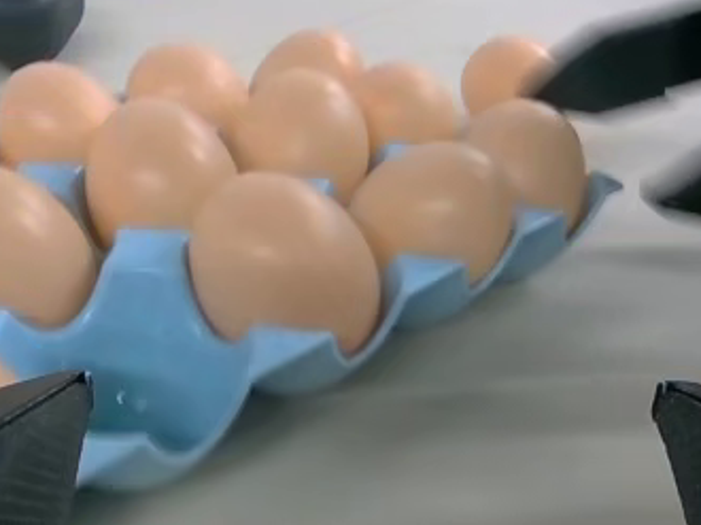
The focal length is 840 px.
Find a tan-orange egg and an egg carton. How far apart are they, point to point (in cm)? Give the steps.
Tan-orange egg: at (281, 258), depth ≈ 18.1 cm
Egg carton: at (173, 385), depth ≈ 19.1 cm
Offset in the image plane ≈ 3.7 cm
Depth offset = 19.1 − 18.1 = 1.0 cm
Straight-line distance = √(offset in the image plane² + depth offset²) = √(3.7² + 1.0²) = 3.8 cm
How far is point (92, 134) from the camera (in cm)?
23.4
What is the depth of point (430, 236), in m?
0.207
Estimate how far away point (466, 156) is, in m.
0.215
